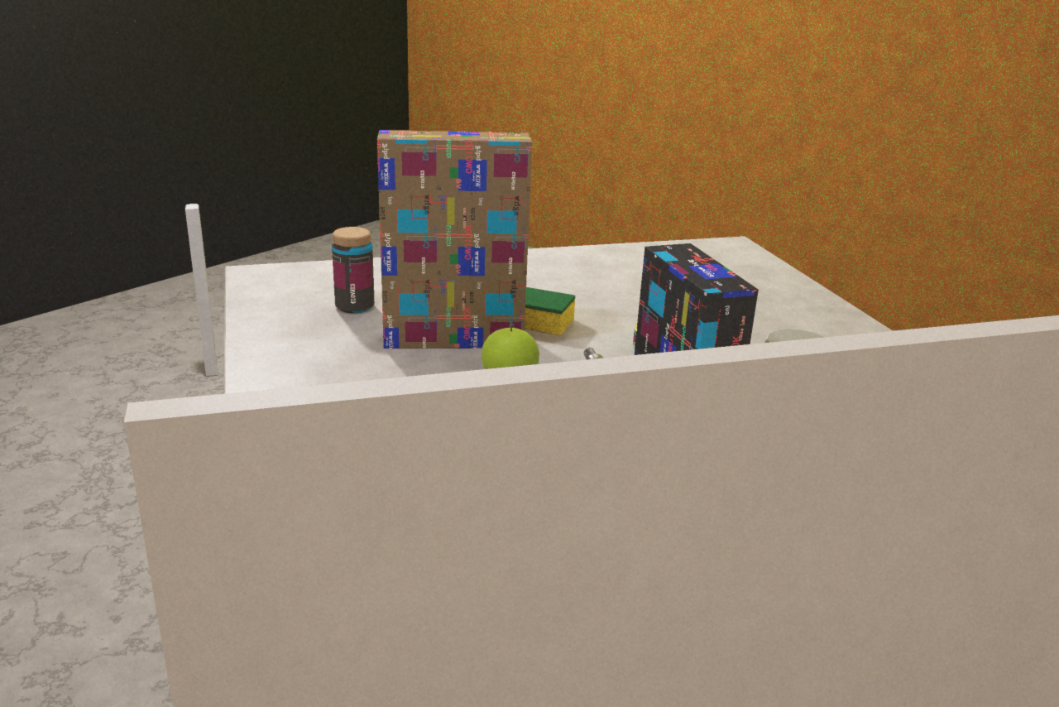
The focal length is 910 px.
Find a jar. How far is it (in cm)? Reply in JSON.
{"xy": [352, 270], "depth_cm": 137.6}
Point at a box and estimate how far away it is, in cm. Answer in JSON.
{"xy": [452, 235], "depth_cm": 124.0}
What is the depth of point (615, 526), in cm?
55.8
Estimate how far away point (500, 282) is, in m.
1.275
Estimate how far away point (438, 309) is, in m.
1.284
